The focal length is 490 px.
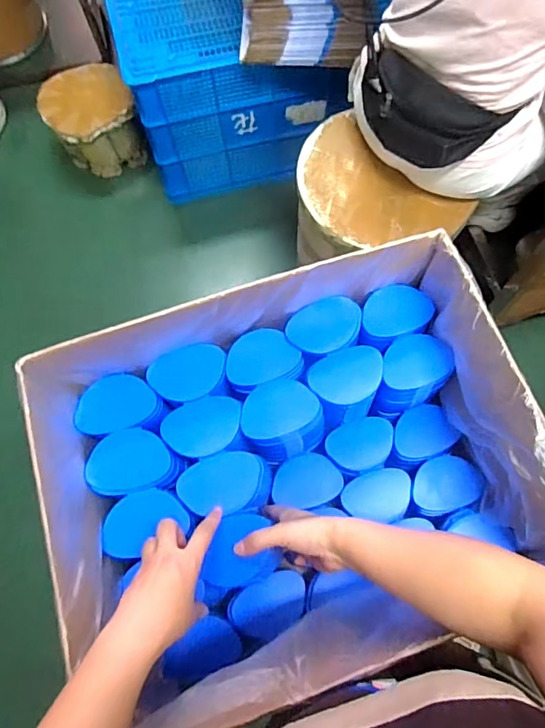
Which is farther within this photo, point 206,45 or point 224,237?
point 224,237

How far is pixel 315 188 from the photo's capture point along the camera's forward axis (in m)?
1.094

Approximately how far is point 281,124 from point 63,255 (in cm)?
94.5

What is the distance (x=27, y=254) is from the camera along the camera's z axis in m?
1.900

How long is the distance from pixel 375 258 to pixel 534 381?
135.8cm

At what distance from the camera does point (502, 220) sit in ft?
4.363

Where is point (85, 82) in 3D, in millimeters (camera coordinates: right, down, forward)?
(-601, -915, 1632)

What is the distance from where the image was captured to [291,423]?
1.974 ft

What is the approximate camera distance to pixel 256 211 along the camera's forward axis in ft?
5.627

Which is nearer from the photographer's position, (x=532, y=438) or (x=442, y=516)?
(x=532, y=438)

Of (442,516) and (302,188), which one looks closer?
(442,516)

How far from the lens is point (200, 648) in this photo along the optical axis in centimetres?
58.7

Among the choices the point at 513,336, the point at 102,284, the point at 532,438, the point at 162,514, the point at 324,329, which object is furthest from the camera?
the point at 102,284

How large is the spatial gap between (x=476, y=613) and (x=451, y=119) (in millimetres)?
800

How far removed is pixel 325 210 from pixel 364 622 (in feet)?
2.740

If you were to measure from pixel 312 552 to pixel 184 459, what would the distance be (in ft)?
0.609

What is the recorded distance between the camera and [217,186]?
1675mm

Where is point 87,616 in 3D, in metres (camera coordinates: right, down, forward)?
(-0.165, 0.228, 0.460)

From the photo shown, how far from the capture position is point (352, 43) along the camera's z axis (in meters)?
1.164

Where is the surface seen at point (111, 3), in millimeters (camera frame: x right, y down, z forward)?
(-424, -956, 1326)

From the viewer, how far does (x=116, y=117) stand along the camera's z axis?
1.571m

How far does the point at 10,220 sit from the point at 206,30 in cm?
100.1

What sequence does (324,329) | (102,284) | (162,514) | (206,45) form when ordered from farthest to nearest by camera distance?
(102,284) → (206,45) → (324,329) → (162,514)
